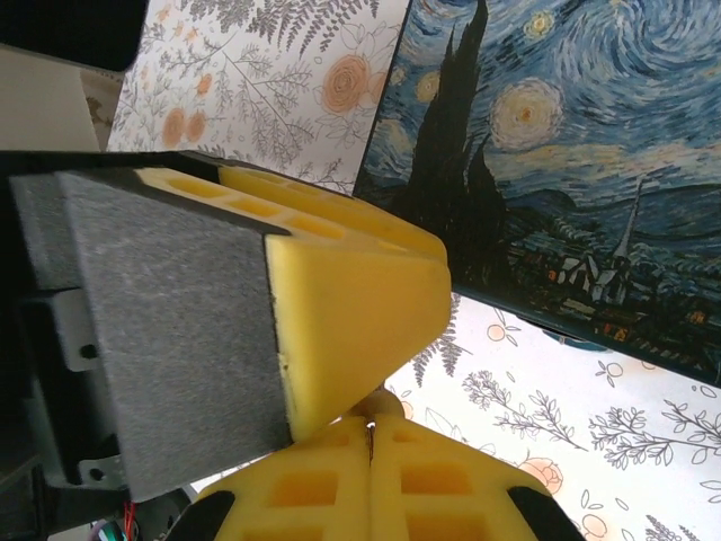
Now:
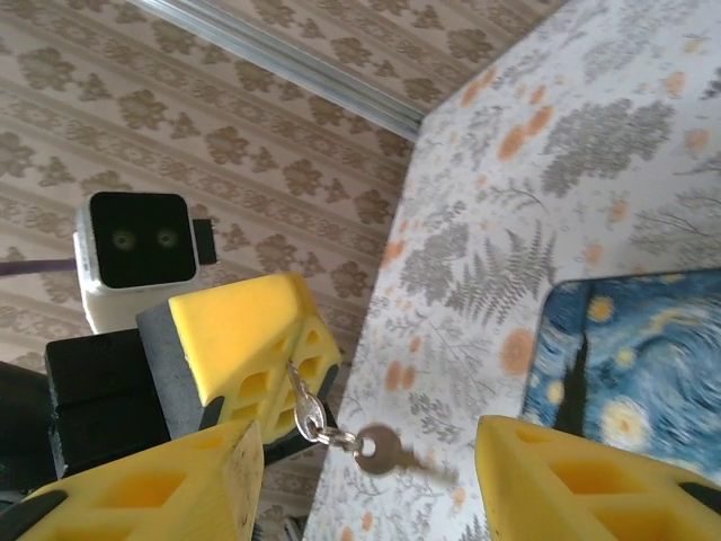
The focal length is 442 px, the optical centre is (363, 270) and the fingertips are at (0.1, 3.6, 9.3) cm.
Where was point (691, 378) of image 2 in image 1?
[632, 39]
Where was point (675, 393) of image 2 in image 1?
[605, 63]
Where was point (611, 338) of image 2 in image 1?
[522, 2]
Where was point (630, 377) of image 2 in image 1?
[543, 50]
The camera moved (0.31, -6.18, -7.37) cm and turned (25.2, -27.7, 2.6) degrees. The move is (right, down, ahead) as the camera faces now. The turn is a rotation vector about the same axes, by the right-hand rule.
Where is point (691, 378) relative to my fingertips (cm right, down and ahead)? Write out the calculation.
In image 1: (632, 39)
Lens distortion: small
Without the rotation = (632, 39) rotated by (-25.2, 27.7, -2.6) degrees = (974, 173)
Shift in x = 974 − 691 = 283 px
Pixels from centre = 974 − 363 = 611 px
Depth = (focal length × move right − pixels from centre × move ahead) ÷ shift = (442 × 0.31 − 611 × (-7.37)) ÷ 283 = (137.02 − (-4503.07)) ÷ 283 = 4640.09 ÷ 283 = 16.4 cm
Right of the camera ≈ 12.4 cm
Down from the camera ≈ 4.1 cm
Offset = (right, down, depth) − fingertips = (12.4, 4.1, 16.4) − (0.1, 3.6, 9.3) = (12.3, 0.5, 7.1) cm
Would closing now pinch that exact spot? no
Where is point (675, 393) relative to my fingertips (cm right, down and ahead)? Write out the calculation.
In image 1: (605, 63)
Lens distortion: small
Without the rotation = (605, 63) rotated by (-25.2, 27.7, -2.6) degrees = (937, 208)
Shift in x = 937 − 675 = 262 px
Pixels from centre = 937 − 363 = 574 px
Depth = (focal length × move right − pixels from centre × move ahead) ÷ shift = (442 × 0.31 − 574 × (-7.37)) ÷ 262 = (137.02 − (-4230.38)) ÷ 262 = 4367.4 ÷ 262 = 16.7 cm
Right of the camera ≈ 12.0 cm
Down from the camera ≈ 4.7 cm
Offset = (right, down, depth) − fingertips = (12.0, 4.7, 16.7) − (0.1, 3.6, 9.3) = (11.9, 1.1, 7.4) cm
Would closing now pinch that exact spot? no
